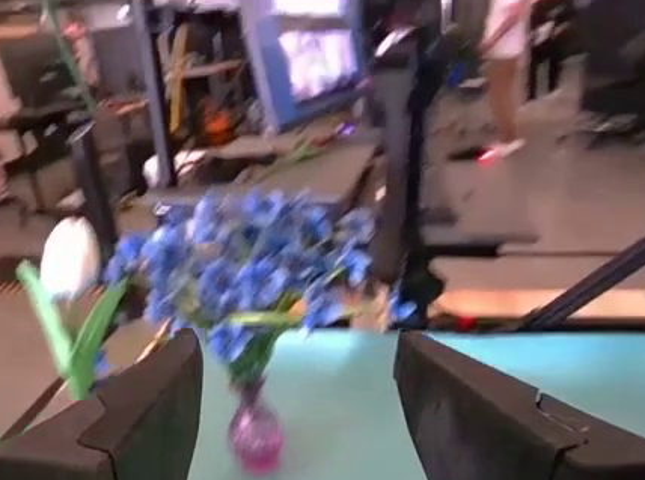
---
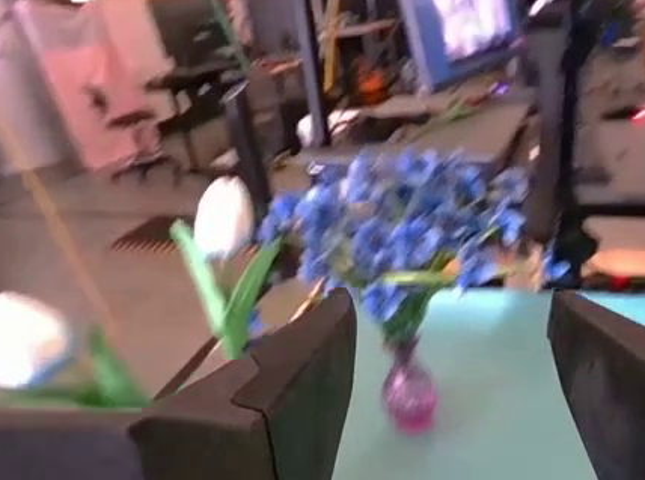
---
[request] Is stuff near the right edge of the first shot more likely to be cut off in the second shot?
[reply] yes
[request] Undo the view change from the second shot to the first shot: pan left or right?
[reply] left
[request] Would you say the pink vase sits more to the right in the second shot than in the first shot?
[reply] yes
